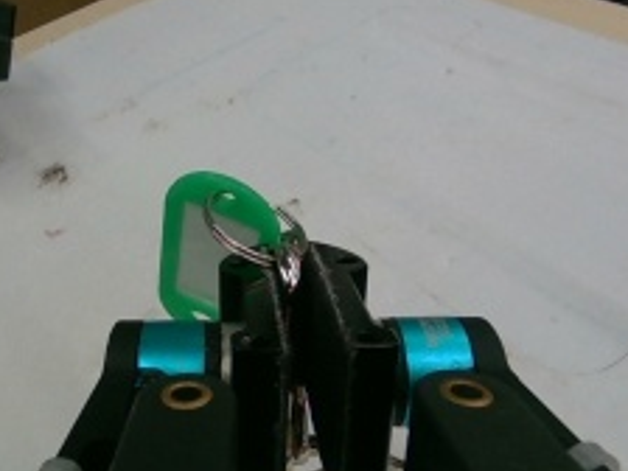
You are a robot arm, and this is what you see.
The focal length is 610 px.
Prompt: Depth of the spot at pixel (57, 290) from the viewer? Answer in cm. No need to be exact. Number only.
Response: 30

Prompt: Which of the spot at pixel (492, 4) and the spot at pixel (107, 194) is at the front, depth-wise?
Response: spot at pixel (107, 194)

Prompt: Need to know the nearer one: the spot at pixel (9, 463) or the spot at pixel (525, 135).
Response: spot at pixel (9, 463)

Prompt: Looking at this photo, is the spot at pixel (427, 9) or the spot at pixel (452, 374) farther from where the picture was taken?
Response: spot at pixel (427, 9)

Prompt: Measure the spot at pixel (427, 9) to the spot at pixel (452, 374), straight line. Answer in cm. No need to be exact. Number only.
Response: 45

